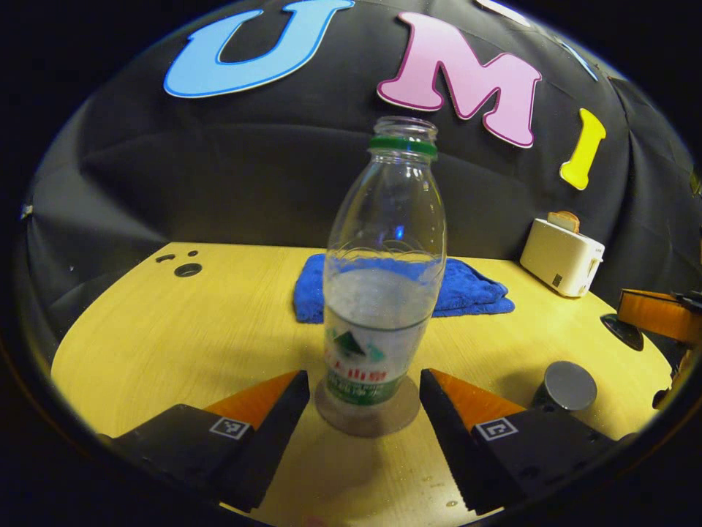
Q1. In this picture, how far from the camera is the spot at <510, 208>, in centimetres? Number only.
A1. 44.1

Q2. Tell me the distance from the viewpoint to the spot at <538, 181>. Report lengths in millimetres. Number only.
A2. 396

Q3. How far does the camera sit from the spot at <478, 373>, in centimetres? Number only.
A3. 21.5

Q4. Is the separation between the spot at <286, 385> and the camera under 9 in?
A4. yes

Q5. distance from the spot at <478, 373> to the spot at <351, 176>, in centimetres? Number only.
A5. 38.2

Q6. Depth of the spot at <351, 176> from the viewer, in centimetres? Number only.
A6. 37.3

